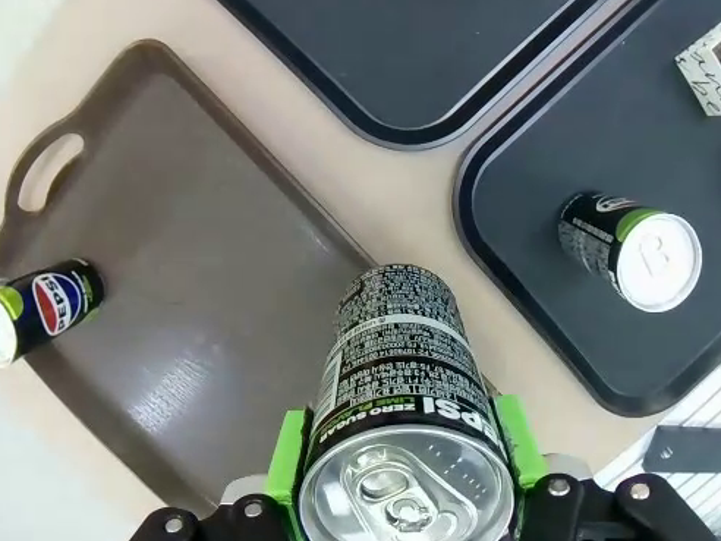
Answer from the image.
Give an estimate of the distance between pixel (287, 63) and pixel (173, 403). I need it in inches. A rough figure will do. 11 inches
Depth estimate for pixel (173, 403), please. I need it in inches. A rough figure will do. 17 inches
What depth does the camera see pixel (490, 151) at? I need it in inches. A rough figure will do. 14 inches
How far does the camera sit from pixel (167, 87)? I need it in inches. A rough figure will do. 14 inches
